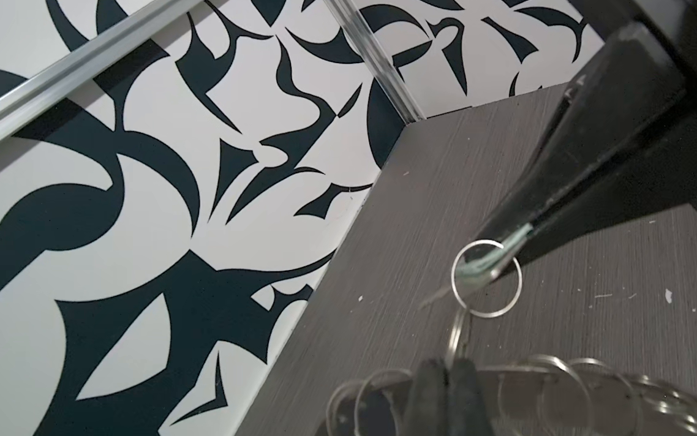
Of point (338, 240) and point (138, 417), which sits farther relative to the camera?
point (338, 240)

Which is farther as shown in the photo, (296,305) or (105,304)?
(296,305)

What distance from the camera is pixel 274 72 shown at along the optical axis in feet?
2.35

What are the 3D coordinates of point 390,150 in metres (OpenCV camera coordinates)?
(0.098, -0.139, 0.894)

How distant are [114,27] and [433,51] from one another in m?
0.52

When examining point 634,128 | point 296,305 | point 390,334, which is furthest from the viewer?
point 296,305

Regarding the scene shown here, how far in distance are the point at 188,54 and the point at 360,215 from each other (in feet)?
1.16

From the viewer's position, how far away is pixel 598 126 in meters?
0.09

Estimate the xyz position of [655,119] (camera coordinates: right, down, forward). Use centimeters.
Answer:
(7.7, -2.2, 8.8)

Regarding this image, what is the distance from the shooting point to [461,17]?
0.70 metres

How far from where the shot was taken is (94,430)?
557 millimetres

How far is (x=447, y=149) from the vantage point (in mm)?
713

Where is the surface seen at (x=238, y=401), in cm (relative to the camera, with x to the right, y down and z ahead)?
(-13.6, 22.7, 65.2)

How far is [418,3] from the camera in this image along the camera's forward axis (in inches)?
28.46

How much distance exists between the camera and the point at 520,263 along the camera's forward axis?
11.4cm

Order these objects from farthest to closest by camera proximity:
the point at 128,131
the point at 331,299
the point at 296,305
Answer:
the point at 296,305 > the point at 331,299 > the point at 128,131

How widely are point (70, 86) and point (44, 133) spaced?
0.06 m

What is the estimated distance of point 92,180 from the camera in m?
0.56

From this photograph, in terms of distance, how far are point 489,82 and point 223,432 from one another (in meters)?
0.68

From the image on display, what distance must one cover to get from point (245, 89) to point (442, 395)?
0.66 metres

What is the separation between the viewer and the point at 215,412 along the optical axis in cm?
63.4

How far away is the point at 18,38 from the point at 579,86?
0.59m
